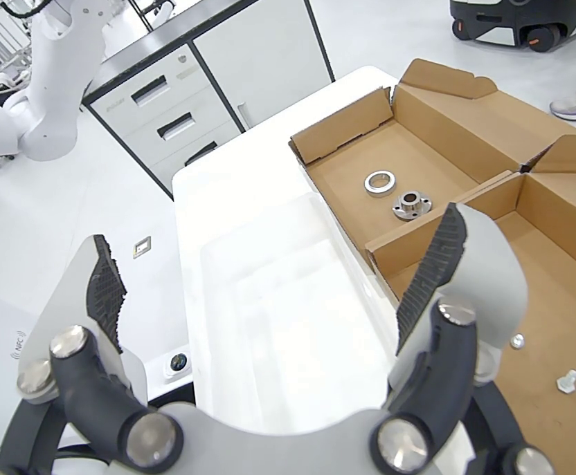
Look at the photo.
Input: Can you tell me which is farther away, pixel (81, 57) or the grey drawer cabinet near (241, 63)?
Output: The grey drawer cabinet near (241, 63).
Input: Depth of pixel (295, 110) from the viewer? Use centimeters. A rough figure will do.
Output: About 81 cm.
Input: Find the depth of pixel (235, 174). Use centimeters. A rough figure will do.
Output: About 75 cm.
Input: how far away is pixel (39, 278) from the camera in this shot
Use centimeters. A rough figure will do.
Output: About 203 cm.
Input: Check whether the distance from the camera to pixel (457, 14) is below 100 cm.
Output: No.
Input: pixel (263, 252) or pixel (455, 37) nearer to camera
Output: Pixel (263, 252).
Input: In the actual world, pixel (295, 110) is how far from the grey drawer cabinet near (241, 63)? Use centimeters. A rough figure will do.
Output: About 34 cm.
